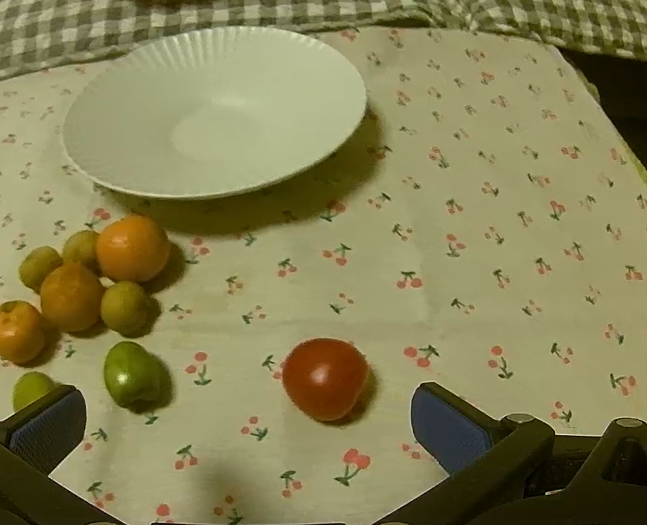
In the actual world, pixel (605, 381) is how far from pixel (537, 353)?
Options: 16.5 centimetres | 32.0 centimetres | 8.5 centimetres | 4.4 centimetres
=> 4.4 centimetres
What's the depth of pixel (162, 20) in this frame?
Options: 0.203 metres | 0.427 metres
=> 0.427 metres
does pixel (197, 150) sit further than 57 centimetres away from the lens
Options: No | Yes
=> No
